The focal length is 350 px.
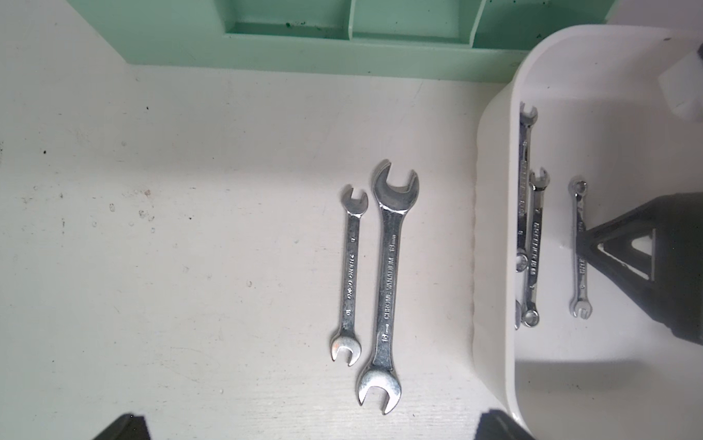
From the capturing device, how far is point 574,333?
0.285 meters

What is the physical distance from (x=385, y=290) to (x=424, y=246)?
1.71 inches

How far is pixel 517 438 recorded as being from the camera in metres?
0.082

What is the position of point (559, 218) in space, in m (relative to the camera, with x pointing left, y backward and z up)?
(-0.158, -0.287, 0.001)

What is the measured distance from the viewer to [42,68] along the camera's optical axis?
235 mm

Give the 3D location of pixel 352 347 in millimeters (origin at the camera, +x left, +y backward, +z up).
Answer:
(0, -258, -89)

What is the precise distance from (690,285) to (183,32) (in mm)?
305

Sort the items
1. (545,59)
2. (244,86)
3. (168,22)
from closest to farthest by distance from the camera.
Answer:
(168,22), (545,59), (244,86)

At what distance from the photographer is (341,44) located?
0.225 metres

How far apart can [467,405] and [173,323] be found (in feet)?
0.752

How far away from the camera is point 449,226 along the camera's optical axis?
10.84 inches

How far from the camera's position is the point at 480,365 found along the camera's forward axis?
25.1cm

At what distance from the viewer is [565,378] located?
0.282 meters

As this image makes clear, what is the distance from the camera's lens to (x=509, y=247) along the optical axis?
0.706 ft

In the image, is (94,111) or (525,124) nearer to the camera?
(94,111)

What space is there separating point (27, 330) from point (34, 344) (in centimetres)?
1.1

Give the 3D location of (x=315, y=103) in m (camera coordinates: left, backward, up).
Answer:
(0.029, -0.264, 0.082)

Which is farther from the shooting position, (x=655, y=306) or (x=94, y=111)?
(x=94, y=111)

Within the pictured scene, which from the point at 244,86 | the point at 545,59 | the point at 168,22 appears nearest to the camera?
the point at 168,22

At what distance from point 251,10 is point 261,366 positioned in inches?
9.31

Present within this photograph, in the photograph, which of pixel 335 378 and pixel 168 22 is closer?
pixel 168 22

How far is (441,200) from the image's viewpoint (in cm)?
27.5

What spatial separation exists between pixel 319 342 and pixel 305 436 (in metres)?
0.066
